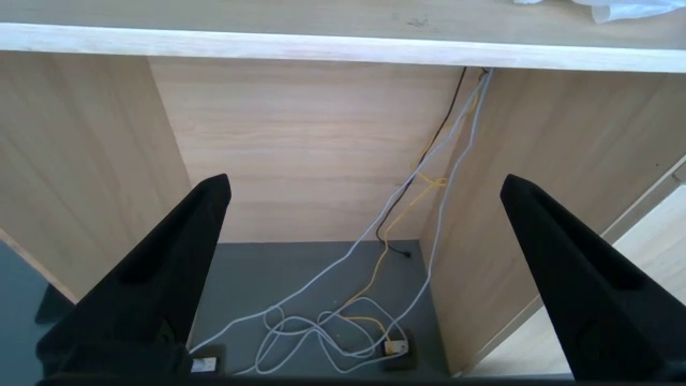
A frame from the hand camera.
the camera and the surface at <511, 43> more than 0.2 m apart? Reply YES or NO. YES.
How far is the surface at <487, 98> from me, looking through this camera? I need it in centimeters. 80.2
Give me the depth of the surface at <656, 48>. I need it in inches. 10.9
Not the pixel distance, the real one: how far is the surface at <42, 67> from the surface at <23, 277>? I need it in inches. 36.2
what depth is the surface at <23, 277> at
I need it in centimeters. 109.1
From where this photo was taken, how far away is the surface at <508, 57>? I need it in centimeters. 27.3
